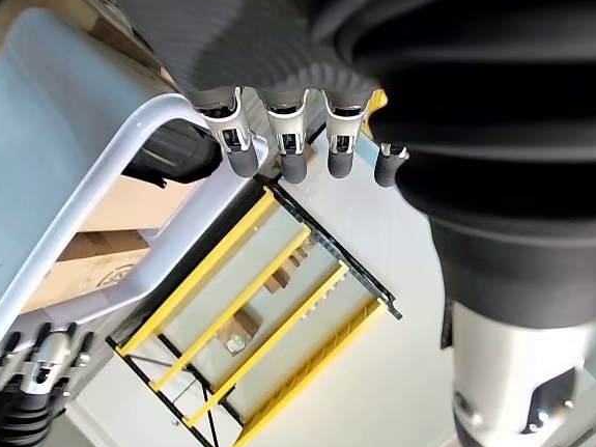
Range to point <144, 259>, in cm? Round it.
72
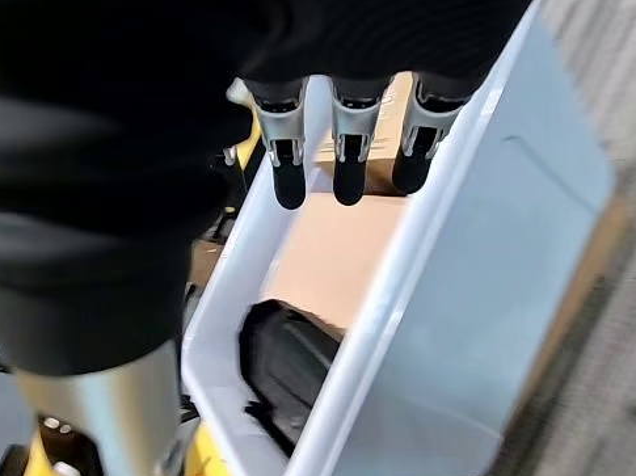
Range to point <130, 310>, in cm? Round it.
6
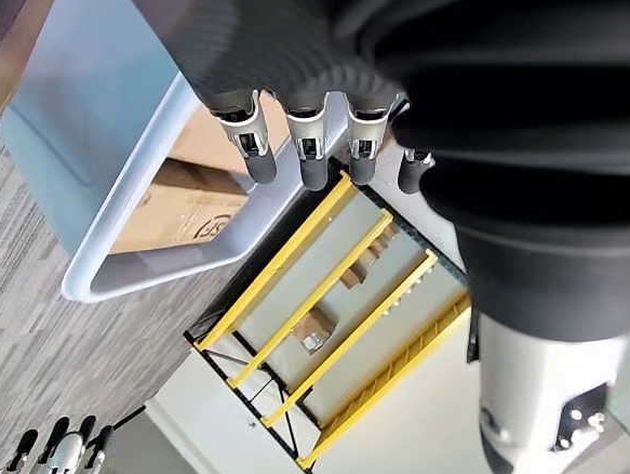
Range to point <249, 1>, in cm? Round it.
7
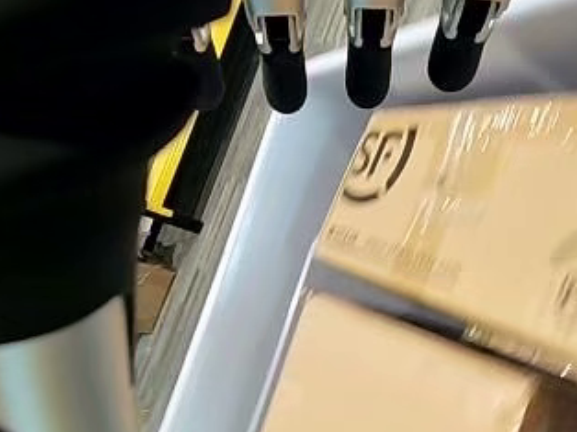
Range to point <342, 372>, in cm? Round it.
41
